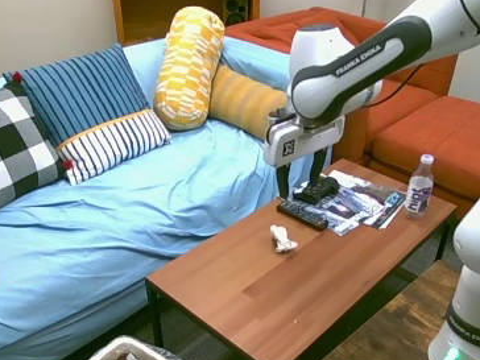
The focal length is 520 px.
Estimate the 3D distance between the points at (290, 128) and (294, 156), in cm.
6.4
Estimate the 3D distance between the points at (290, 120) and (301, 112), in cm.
13.3
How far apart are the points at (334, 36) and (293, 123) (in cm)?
17.7
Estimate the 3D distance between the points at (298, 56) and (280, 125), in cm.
13.2
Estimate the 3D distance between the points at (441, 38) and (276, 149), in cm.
36.6
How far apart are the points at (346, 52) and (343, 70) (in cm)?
12.2
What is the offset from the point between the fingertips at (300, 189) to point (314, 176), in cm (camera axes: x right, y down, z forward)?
3.2, -2.9, 0.6
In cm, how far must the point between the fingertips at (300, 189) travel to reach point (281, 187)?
5.7
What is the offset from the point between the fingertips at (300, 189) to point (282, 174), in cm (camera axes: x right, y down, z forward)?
-4.2, -2.6, -7.0
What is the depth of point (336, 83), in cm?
81.4
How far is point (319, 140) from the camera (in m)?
1.070
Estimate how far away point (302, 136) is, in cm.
103.2
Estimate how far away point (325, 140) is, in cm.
108.2
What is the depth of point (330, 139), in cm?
109.2
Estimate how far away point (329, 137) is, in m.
1.087
